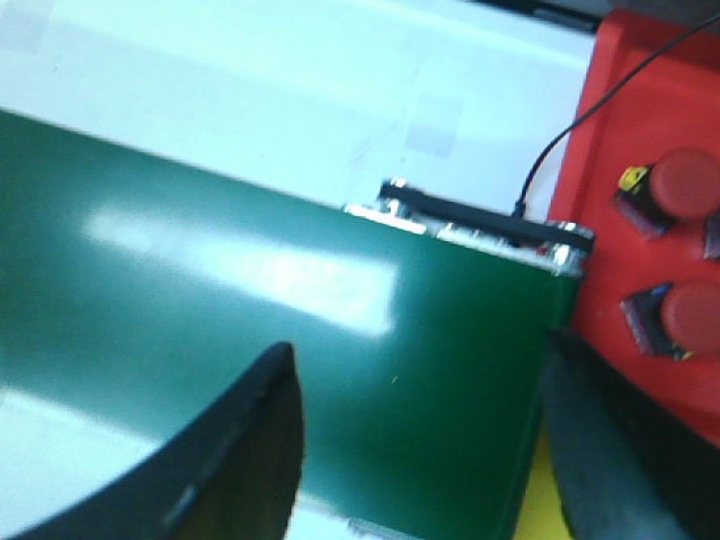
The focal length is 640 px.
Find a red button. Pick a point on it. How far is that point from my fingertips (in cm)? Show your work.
Where the fingertips would meet: pixel (431, 387), depth ~ 11.7 cm
Red button: pixel (700, 313), depth ~ 31.7 cm
Ahead = object depth - fingertip depth = 31.7 - 11.7 = 20.0 cm
Right of the fingertips ~ 13.6 cm
Down from the fingertips ~ 1.8 cm
Distance = sqrt(ahead**2 + right**2 + down**2) = sqrt(20.0**2 + 13.6**2 + 1.8**2) = 24.3 cm
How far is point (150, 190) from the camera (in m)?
0.336
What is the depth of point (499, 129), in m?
0.409
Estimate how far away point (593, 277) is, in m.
0.392
